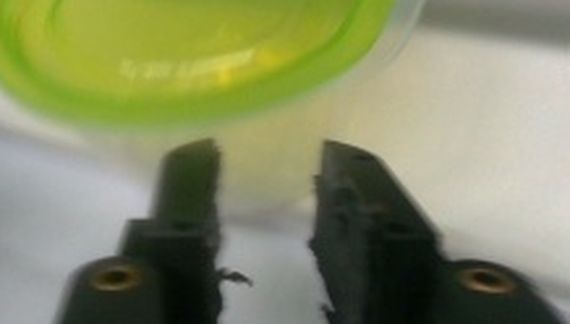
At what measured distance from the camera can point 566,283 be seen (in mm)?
144

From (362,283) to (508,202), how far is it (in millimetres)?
89

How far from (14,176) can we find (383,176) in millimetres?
157

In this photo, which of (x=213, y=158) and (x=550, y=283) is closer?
(x=213, y=158)

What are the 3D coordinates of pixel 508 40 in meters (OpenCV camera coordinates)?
(0.070, -0.039, 0.191)

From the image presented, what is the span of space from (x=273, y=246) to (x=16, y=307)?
3.24 inches

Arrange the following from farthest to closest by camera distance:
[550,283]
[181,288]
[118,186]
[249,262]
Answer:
[118,186]
[249,262]
[550,283]
[181,288]

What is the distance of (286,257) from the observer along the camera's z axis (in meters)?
0.170

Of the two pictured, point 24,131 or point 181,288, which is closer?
point 181,288

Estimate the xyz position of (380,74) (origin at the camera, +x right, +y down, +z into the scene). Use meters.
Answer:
(0.030, -0.028, 0.189)

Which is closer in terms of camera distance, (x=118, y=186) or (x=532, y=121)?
(x=532, y=121)

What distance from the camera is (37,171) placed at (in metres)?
0.200

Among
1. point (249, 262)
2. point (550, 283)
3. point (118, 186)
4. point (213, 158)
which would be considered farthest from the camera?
point (118, 186)

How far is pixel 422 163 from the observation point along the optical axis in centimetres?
16.7

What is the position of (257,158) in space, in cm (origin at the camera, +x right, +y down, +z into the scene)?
(-0.9, -0.1, 17.5)

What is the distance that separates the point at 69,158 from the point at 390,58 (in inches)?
4.65

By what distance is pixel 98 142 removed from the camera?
0.639ft

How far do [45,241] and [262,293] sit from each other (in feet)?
0.250

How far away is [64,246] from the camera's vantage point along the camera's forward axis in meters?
0.180

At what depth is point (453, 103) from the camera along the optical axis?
0.586 ft

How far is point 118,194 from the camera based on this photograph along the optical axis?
0.190 meters

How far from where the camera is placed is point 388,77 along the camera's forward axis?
18.8 centimetres
